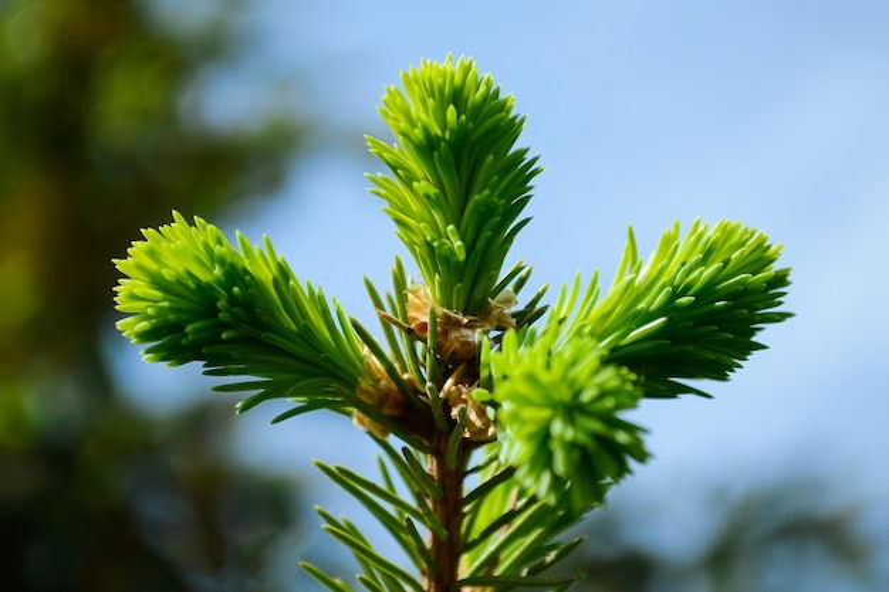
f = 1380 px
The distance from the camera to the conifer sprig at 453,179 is eight inches.
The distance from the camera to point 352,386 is eight inches.
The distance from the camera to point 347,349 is eight inches.
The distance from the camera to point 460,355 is eight inches.
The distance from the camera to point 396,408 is eight inches.
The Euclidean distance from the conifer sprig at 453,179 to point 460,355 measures one inch.
